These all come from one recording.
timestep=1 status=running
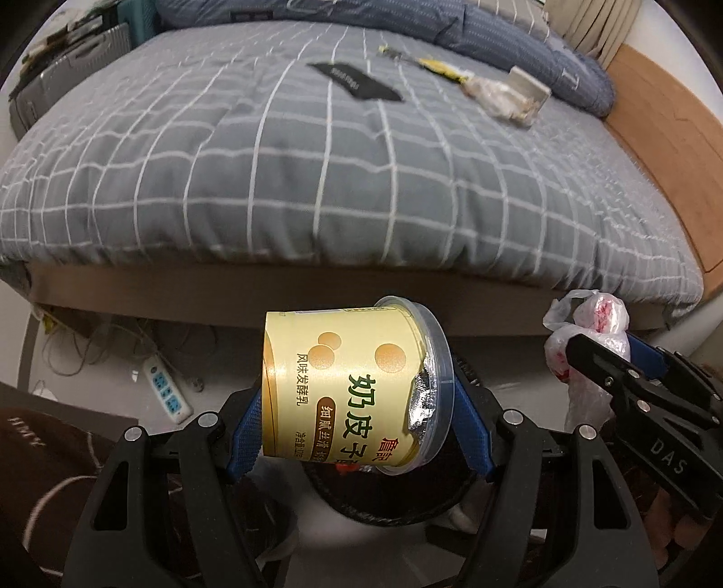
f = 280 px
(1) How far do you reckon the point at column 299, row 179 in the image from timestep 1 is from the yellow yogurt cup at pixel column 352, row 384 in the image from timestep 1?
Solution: About 13.6cm.
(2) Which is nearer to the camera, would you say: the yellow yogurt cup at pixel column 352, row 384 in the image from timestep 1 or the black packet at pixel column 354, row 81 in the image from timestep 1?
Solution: The yellow yogurt cup.
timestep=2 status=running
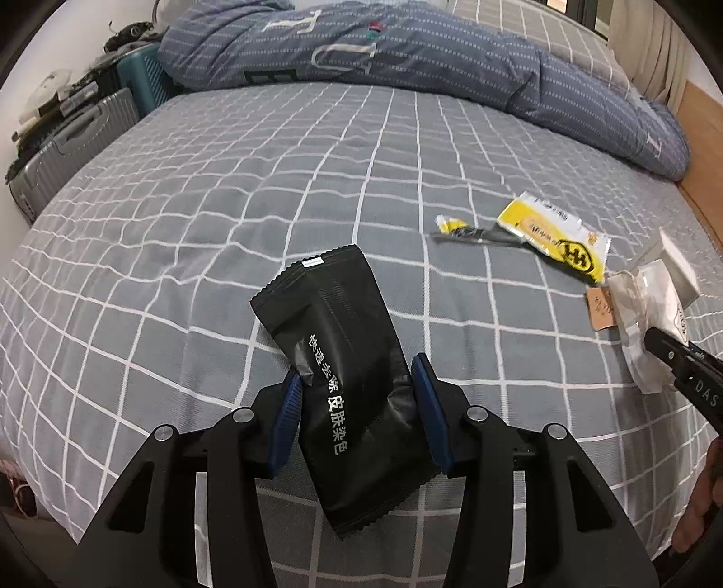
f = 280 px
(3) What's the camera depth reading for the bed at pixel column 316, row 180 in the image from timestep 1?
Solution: About 16.9cm.
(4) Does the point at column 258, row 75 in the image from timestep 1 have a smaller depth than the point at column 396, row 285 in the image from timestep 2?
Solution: No.
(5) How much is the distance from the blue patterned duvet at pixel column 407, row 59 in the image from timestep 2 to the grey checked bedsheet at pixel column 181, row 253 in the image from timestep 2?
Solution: About 60.2cm.
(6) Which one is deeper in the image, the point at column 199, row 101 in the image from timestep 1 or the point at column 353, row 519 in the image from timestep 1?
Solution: The point at column 353, row 519 in the image from timestep 1.
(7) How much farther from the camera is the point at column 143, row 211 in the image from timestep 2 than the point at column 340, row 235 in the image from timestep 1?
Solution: 3.8cm.
